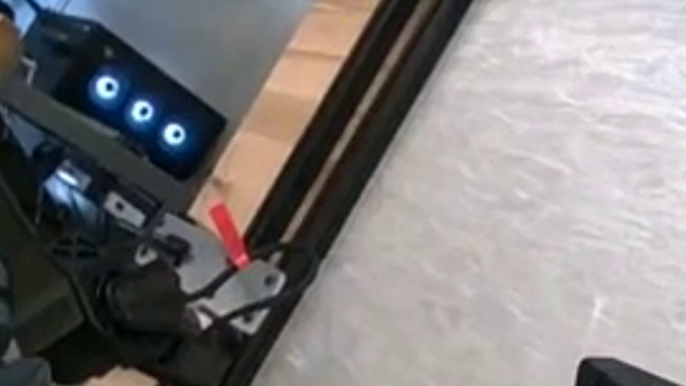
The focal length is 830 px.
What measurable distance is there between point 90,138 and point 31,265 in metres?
1.142

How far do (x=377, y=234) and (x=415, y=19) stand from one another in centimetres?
18.2

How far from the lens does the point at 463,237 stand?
0.534 metres

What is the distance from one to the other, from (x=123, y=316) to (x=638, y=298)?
29.8cm

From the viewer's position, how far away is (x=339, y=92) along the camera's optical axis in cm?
66.3

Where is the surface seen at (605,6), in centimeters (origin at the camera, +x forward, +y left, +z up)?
(55.4, -16.4, 11.7)

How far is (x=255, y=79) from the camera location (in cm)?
241.8

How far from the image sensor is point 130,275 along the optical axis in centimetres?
52.9

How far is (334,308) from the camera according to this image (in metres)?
0.575

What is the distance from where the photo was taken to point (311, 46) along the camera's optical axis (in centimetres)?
73.7

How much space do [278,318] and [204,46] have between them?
7.332ft

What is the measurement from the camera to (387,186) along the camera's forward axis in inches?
23.68

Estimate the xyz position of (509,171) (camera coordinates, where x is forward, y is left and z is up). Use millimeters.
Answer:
(538, -103, 13)

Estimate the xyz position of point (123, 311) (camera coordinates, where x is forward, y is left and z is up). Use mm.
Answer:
(507, 139, -74)

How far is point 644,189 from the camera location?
1.541 ft

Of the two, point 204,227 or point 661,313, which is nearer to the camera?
point 661,313

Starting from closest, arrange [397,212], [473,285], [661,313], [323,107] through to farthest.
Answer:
[661,313] < [473,285] < [397,212] < [323,107]

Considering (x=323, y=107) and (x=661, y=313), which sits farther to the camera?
(x=323, y=107)

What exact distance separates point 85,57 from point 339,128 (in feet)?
5.134

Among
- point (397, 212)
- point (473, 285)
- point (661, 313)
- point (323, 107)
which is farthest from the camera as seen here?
point (323, 107)

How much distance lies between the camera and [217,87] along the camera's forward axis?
2553mm

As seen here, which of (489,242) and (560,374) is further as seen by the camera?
(489,242)

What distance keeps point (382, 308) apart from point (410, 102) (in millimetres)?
165
